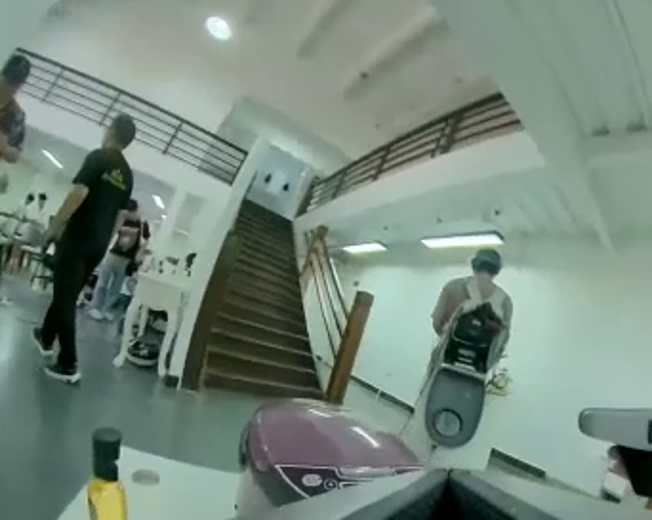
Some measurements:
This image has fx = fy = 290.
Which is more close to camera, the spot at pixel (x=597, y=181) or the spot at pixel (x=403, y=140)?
It's the spot at pixel (x=597, y=181).

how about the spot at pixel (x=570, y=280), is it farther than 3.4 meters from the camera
No.

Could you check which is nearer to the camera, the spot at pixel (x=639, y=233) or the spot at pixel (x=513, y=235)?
The spot at pixel (x=639, y=233), it seems.

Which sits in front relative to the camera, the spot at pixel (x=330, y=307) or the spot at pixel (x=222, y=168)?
Going with the spot at pixel (x=330, y=307).

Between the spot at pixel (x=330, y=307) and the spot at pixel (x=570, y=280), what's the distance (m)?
Just about 2.75 meters.

